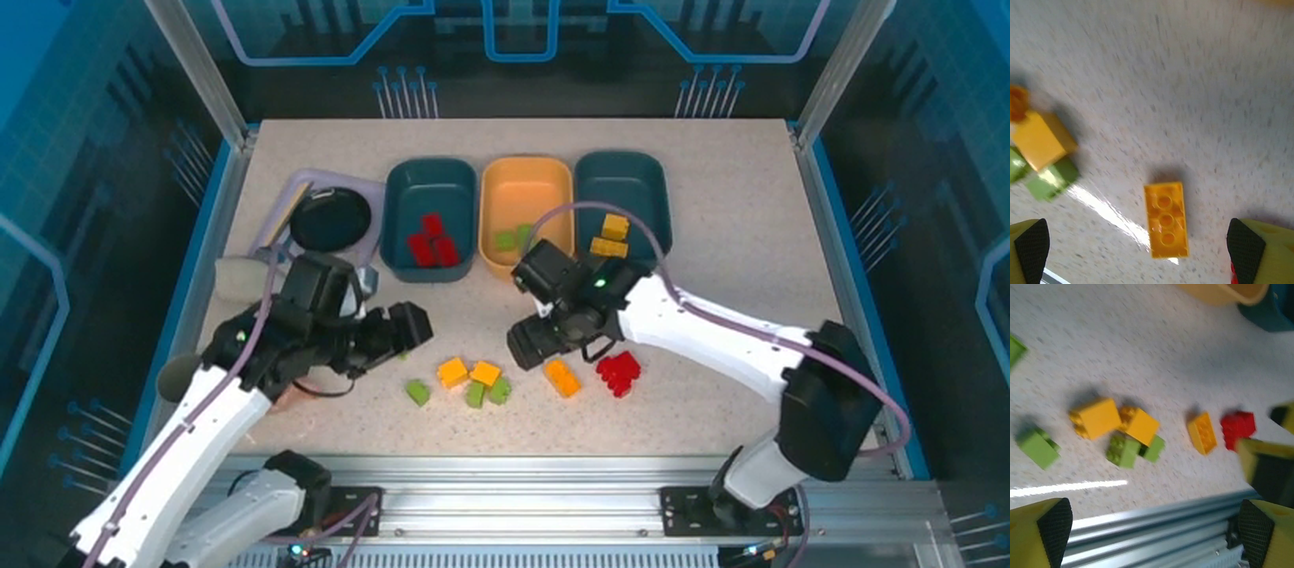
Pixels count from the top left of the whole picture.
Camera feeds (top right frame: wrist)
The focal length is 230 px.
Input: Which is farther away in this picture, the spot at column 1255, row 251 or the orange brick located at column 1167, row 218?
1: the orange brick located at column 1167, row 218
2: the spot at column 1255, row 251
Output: 1: the orange brick located at column 1167, row 218
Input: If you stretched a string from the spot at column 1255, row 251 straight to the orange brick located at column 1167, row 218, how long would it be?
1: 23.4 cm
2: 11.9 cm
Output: 2: 11.9 cm
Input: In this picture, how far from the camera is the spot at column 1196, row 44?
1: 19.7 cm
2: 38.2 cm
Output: 1: 19.7 cm
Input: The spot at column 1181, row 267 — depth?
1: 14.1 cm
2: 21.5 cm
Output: 2: 21.5 cm
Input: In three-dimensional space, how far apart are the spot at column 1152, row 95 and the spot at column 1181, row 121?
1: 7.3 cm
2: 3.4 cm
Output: 2: 3.4 cm
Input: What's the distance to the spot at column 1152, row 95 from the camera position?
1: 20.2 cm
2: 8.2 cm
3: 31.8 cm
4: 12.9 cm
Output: 1: 20.2 cm
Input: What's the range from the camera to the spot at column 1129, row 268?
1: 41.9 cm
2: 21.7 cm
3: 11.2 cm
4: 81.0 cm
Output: 2: 21.7 cm
